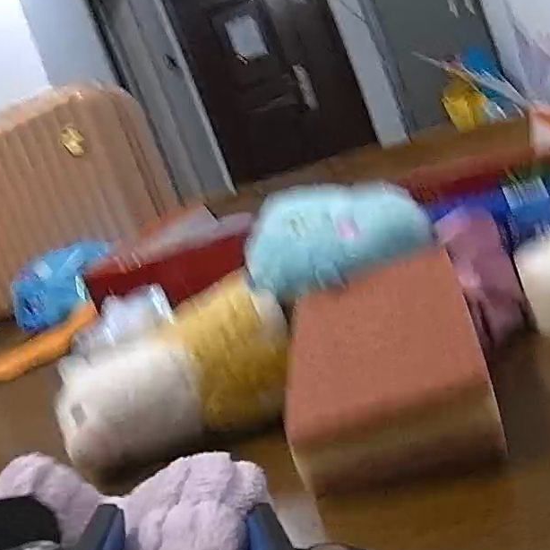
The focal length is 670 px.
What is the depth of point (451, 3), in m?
2.59
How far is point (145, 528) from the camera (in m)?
0.14
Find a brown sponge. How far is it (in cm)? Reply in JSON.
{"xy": [388, 390], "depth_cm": 20.6}
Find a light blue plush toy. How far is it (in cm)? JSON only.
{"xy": [318, 236], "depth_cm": 29.1}
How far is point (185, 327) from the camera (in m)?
0.29
